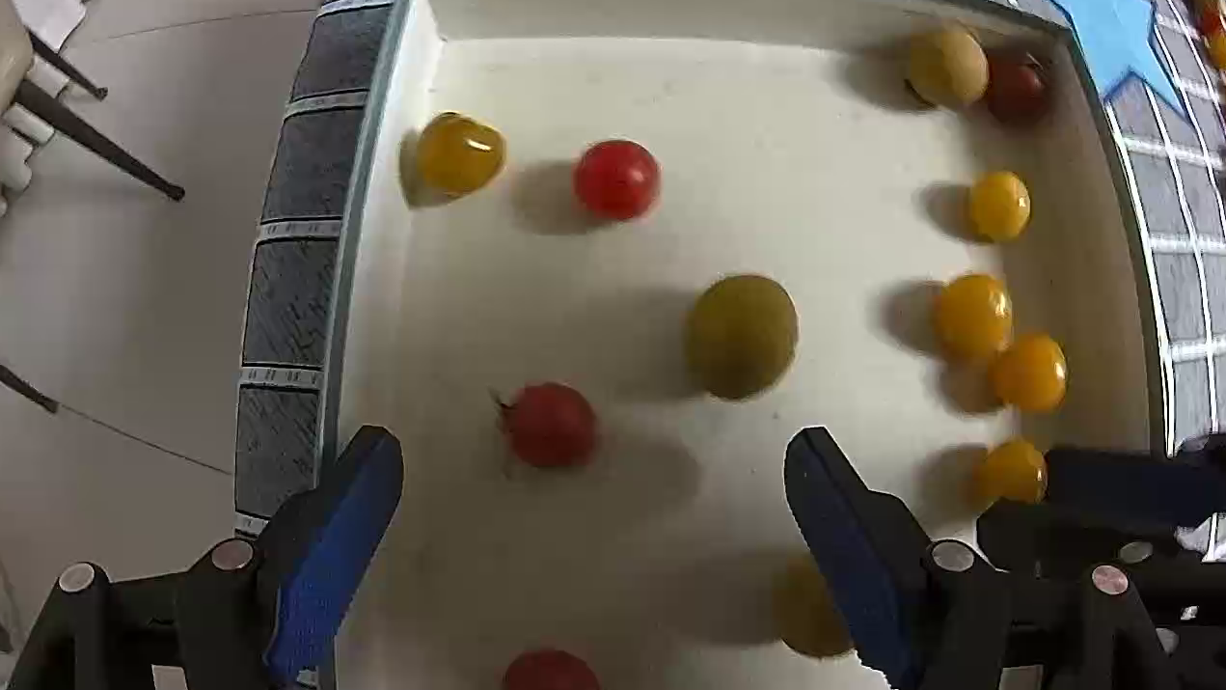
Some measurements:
- Can you estimate how wide the red cherry tomato near (615, 176) actually is?
- Probably around 2.0 centimeters.
- For this image, determine the depth of the white tray near (803, 171).
- 15.6 centimeters from the camera.
